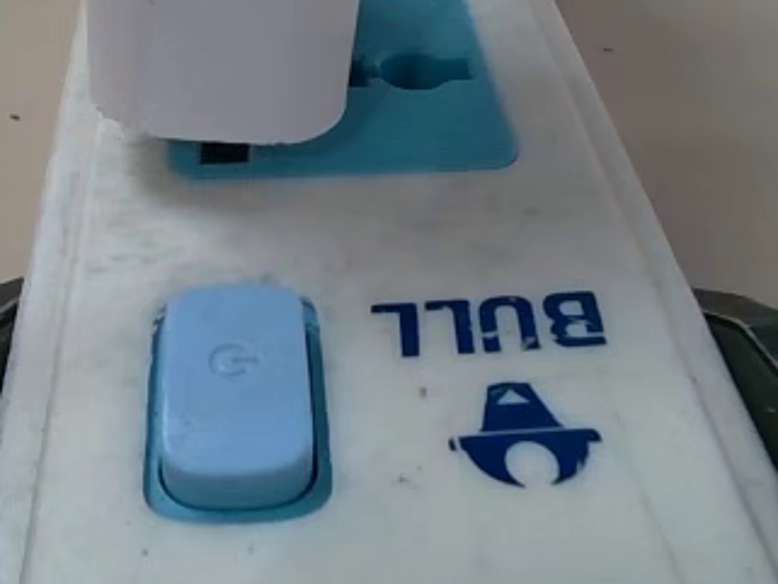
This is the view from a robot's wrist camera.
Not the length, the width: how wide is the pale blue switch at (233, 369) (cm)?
Approximately 1.1 cm
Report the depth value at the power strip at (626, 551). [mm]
Approximately 61 mm
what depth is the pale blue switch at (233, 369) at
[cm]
Approximately 6.7 cm
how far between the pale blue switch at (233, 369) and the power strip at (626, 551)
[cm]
Approximately 2.8 cm
